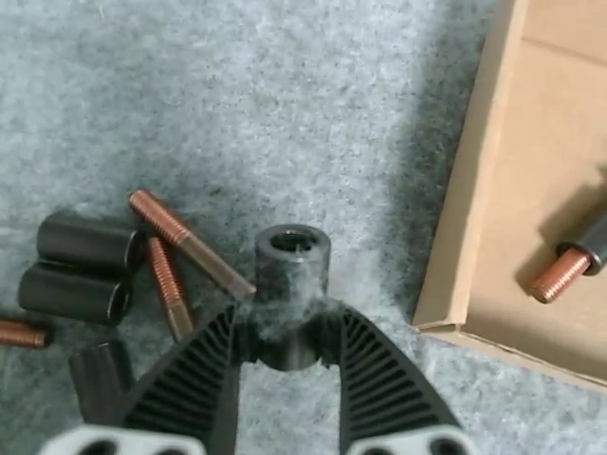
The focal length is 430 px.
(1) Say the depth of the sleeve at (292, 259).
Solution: 106 mm
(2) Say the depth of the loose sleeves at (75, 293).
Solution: 149 mm
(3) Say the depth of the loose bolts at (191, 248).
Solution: 162 mm
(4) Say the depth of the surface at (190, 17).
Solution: 199 mm
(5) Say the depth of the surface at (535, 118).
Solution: 193 mm
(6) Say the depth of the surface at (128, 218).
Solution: 172 mm
